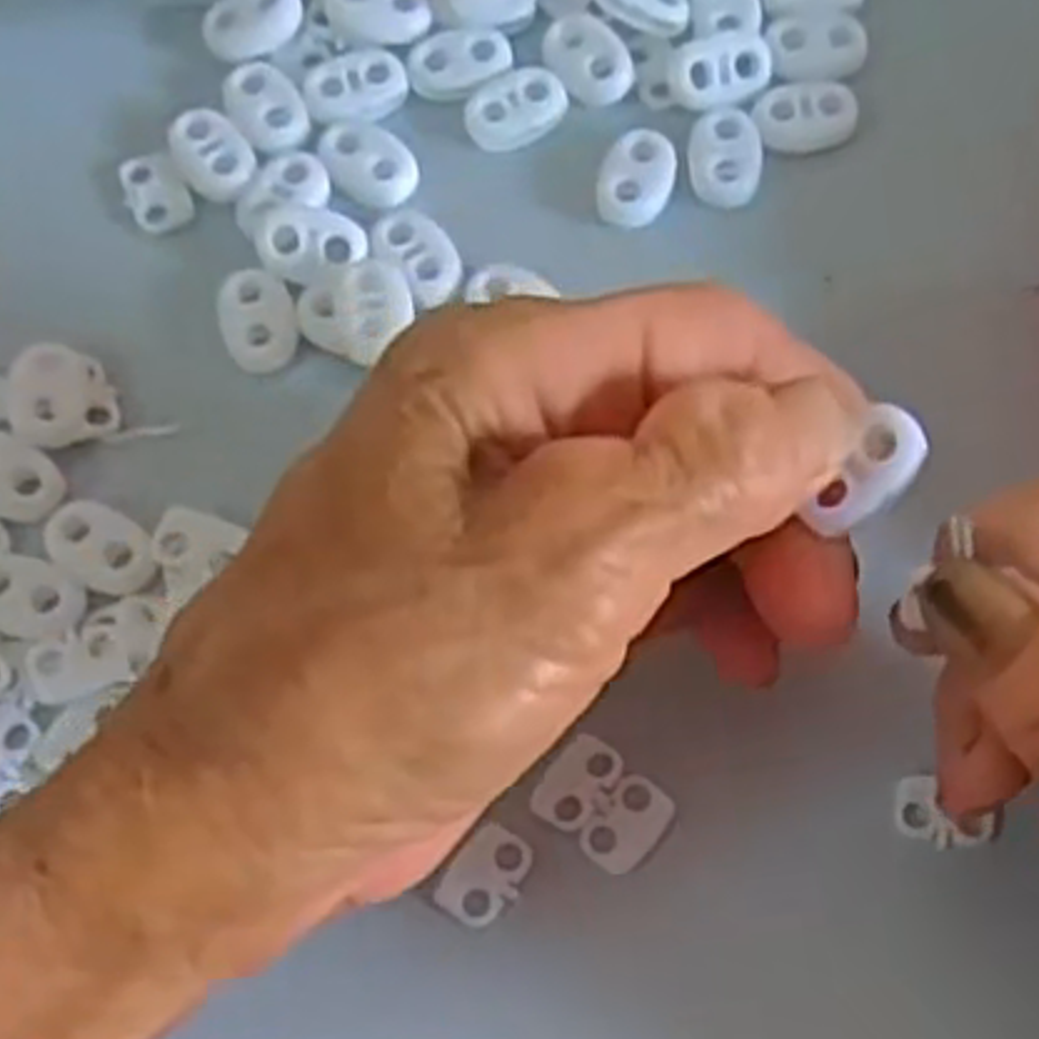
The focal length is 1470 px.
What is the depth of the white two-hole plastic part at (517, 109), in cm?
30.7
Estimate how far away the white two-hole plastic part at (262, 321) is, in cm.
29.1
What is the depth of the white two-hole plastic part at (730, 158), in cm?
30.2
